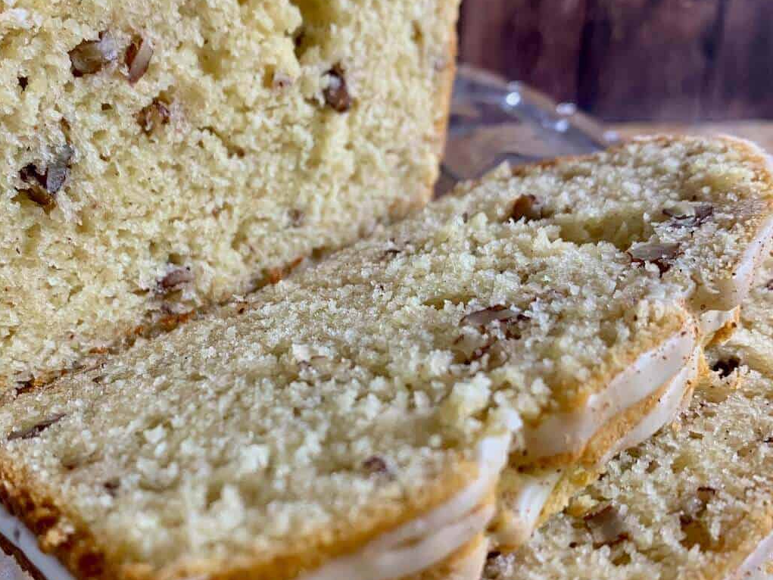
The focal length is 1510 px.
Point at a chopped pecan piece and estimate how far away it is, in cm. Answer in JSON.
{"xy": [491, 316], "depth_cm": 26.2}
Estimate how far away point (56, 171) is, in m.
0.282
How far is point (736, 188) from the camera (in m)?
0.299
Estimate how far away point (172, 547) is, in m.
0.220
